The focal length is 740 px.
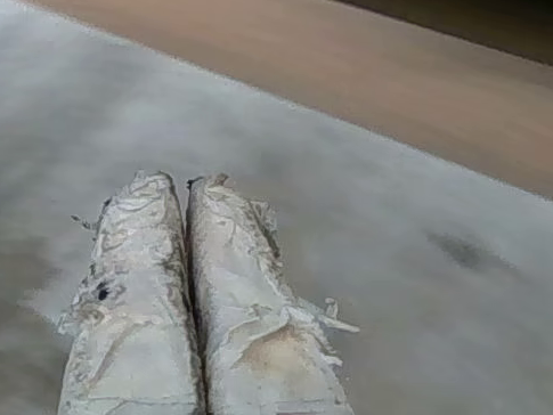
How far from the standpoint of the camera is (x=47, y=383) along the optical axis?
0.773 metres

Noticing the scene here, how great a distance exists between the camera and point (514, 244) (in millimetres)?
983

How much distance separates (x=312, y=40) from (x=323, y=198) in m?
0.385

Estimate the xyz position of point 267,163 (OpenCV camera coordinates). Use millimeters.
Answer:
(-17, -61, 1052)

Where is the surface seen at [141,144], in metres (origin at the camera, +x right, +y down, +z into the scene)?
(-0.198, -0.093, 1.065)

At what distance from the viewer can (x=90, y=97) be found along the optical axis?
44.59 inches

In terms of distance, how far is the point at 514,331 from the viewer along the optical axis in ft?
2.913

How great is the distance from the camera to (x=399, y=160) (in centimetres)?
108.0

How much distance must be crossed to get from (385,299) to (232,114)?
38.7cm

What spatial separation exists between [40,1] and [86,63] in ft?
0.808

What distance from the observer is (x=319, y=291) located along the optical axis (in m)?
0.899

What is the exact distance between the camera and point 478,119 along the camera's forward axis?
1166 mm

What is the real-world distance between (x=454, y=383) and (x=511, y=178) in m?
0.356

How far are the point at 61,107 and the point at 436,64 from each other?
23.62 inches

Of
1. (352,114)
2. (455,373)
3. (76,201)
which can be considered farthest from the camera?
(352,114)

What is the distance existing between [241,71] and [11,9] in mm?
460

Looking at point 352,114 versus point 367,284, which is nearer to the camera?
point 367,284

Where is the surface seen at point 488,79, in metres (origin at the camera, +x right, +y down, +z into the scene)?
(0.316, -0.196, 1.236)

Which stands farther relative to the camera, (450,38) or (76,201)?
(450,38)

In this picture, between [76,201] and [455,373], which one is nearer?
[455,373]

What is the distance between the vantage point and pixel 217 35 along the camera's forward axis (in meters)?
1.288

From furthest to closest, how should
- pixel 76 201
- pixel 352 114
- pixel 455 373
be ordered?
pixel 352 114 > pixel 76 201 > pixel 455 373

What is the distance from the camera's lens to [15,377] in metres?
0.773
